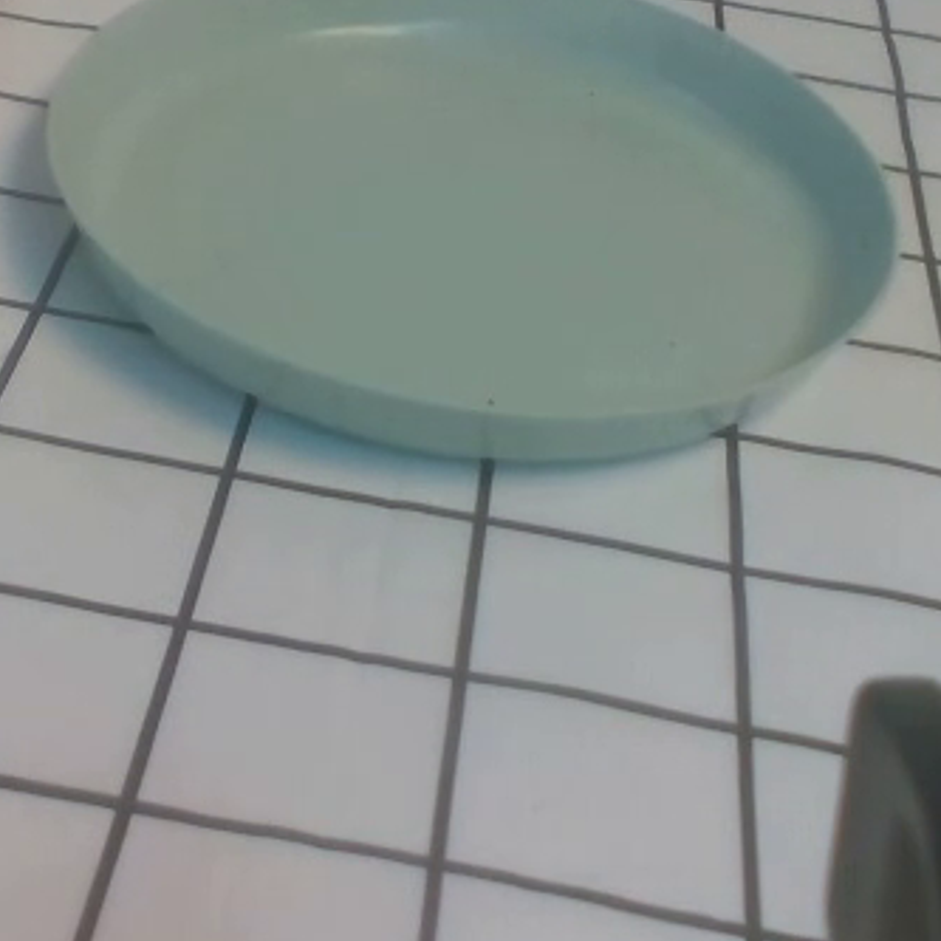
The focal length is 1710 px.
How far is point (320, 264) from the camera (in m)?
0.386
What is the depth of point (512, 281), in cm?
38.7
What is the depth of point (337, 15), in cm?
45.6
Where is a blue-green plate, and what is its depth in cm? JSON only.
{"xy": [464, 176], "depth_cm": 41.7}
